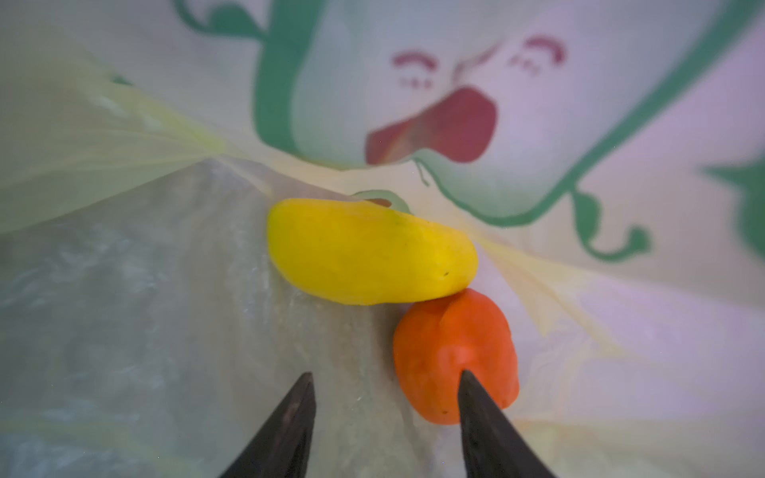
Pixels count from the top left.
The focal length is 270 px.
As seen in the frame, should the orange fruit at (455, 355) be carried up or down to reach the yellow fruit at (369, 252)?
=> Up
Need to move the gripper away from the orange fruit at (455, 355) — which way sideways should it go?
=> Left
